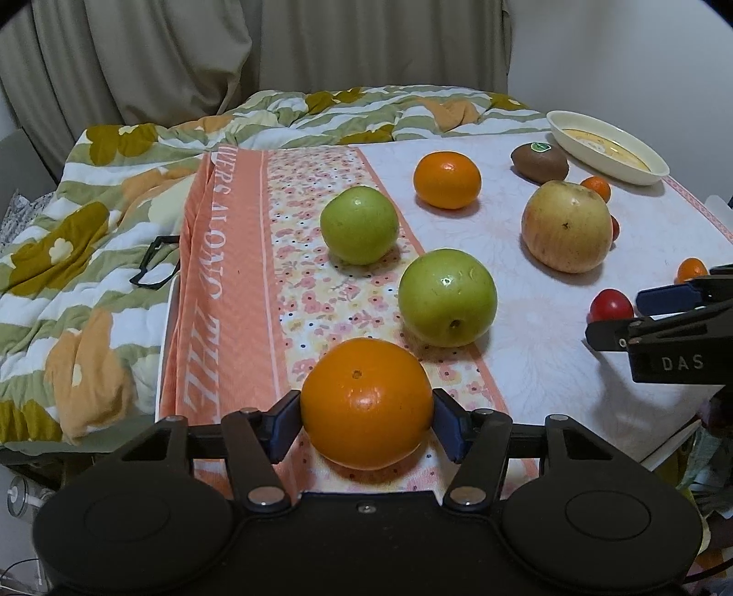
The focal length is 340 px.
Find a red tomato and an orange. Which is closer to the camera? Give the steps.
Red tomato: pixel (609, 305), depth ~ 17.8 cm
Orange: pixel (367, 396), depth ~ 12.2 cm
Comparison: 12.2 < 17.8
Closer: orange
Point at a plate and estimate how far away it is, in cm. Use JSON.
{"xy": [589, 151], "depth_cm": 31.1}
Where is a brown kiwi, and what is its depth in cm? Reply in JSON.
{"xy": [540, 162], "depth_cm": 28.2}
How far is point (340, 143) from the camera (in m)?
0.749
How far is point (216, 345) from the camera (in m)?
0.196
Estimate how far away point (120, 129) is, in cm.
71.0
